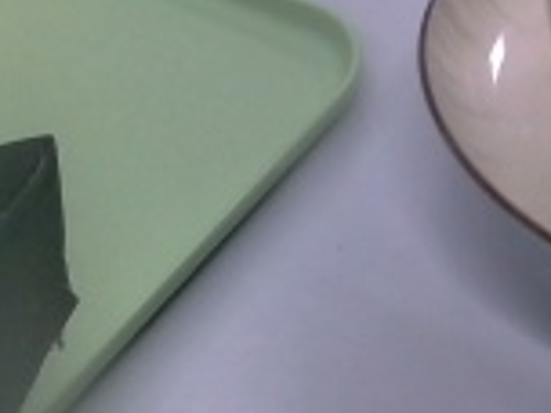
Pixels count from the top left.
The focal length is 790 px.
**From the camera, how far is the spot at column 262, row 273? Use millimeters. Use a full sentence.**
From where the picture was taken, the spot at column 262, row 273 is about 233mm away.

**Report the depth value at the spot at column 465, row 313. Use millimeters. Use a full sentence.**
Along the camera's viewing axis, the spot at column 465, row 313 is 215mm out.

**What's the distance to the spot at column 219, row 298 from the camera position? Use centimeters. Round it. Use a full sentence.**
The z-distance from the camera to the spot at column 219, row 298 is 23cm.

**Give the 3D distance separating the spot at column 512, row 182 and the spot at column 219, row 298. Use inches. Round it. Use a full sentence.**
Between the spot at column 512, row 182 and the spot at column 219, row 298, the distance is 4in.

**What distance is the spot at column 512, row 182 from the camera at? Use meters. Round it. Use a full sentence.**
The spot at column 512, row 182 has a depth from the camera of 0.23m.

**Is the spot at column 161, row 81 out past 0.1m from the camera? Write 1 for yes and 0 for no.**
1

